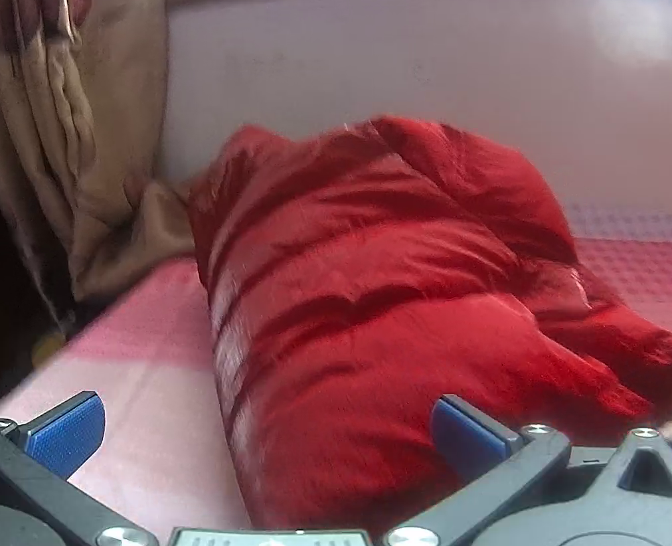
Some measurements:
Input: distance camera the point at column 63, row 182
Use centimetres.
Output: Somewhere near 67.3 centimetres.
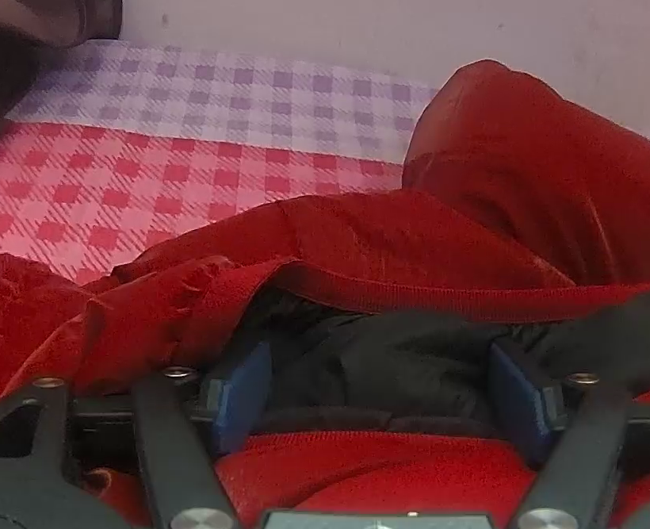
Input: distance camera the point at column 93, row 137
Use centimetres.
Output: Somewhere near 29.9 centimetres.
